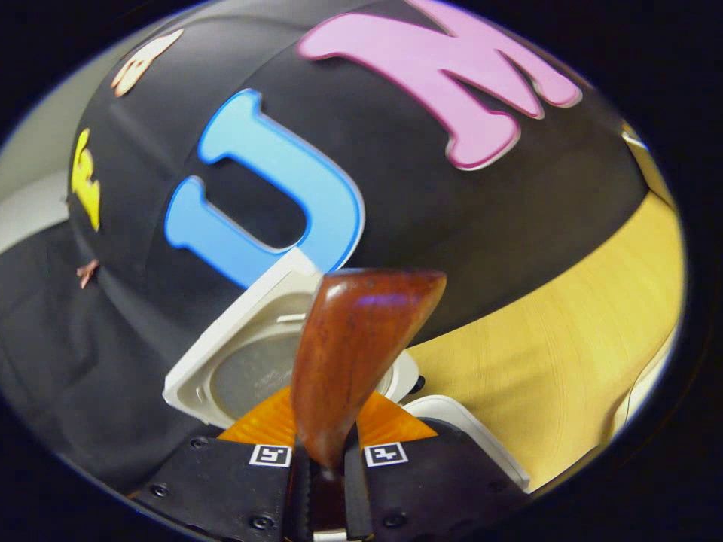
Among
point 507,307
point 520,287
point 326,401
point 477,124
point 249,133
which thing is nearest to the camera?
point 326,401

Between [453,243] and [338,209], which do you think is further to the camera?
[453,243]

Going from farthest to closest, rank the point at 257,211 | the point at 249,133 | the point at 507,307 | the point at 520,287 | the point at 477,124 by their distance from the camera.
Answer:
1. the point at 507,307
2. the point at 520,287
3. the point at 257,211
4. the point at 249,133
5. the point at 477,124

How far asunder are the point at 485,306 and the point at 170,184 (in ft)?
2.068

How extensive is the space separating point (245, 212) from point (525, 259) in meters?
0.470

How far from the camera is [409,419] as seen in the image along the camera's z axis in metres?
0.088

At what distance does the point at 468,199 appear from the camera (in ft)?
0.955

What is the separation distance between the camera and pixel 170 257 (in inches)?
14.66

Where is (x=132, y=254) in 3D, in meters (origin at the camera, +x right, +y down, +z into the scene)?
(-0.532, -0.052, 0.379)

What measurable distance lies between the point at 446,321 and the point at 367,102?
45.3cm

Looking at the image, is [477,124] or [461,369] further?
[461,369]

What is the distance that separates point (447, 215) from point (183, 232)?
428mm

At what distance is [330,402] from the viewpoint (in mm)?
63

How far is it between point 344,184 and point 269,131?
125 millimetres

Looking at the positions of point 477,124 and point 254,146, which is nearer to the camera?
point 477,124

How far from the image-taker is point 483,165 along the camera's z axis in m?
0.254

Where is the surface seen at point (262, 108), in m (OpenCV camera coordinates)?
(-0.110, -0.234, 0.219)

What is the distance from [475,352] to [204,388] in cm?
49.4

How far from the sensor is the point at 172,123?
219mm

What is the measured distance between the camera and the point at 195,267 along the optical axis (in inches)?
15.01

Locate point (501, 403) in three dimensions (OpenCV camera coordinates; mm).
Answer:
(255, 245, 303)

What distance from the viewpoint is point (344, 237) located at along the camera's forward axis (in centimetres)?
33.2

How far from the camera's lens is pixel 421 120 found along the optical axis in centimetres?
22.6
